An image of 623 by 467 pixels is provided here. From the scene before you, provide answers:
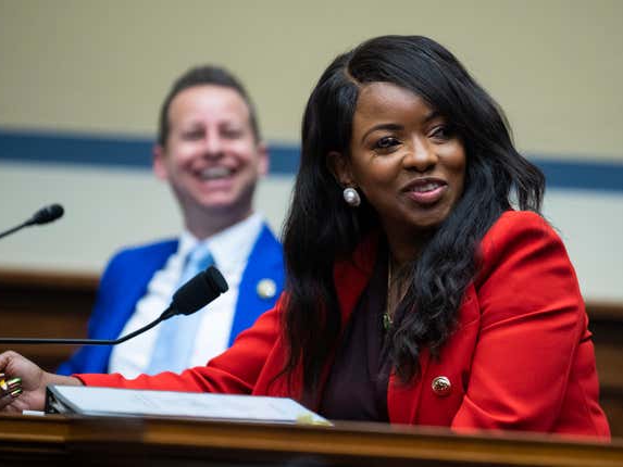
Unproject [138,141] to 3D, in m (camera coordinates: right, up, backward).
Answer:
(-0.59, 0.31, -8.50)

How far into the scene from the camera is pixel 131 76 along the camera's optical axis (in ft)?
28.4

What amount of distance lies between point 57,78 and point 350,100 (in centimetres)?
409

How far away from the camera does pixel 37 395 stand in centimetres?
459

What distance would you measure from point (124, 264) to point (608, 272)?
1.77 meters

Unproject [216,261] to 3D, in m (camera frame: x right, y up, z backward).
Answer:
(-0.28, -0.08, -7.27)

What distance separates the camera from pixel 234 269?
7.23 meters

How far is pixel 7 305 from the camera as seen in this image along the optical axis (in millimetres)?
8332

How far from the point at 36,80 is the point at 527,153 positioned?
1.74m

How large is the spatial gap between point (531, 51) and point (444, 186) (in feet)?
12.9

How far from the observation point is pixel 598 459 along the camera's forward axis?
289 cm

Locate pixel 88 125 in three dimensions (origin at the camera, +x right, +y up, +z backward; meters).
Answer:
(-0.77, 0.37, -8.57)

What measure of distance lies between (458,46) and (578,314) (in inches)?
168

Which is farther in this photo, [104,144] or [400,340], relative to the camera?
[104,144]

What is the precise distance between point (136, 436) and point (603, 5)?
18.0 feet

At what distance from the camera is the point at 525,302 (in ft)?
13.7

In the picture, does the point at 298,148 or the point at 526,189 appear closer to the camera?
the point at 526,189

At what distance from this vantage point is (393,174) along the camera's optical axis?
457 centimetres

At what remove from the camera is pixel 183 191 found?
7.65 meters

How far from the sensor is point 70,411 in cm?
343

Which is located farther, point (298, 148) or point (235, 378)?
point (298, 148)
